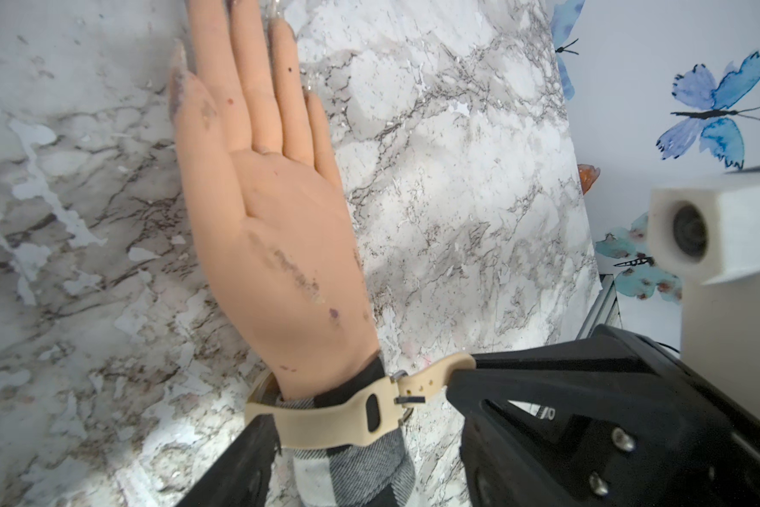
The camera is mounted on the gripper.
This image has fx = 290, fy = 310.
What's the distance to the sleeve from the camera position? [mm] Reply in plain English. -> The z-distance from the camera to the sleeve is 116 millimetres.
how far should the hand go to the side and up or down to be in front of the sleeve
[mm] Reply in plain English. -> Getting the TCP in line with the sleeve takes 6 millimetres left and 37 millimetres down.
